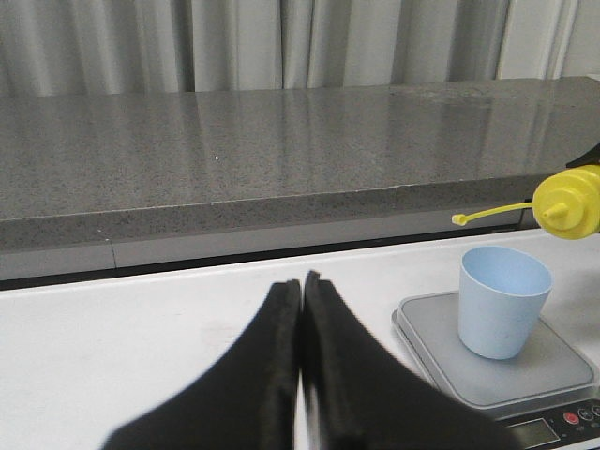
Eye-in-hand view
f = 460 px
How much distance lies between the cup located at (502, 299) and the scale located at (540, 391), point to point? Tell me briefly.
~9.0 cm

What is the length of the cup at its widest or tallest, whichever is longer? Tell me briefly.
9.9 cm end to end.

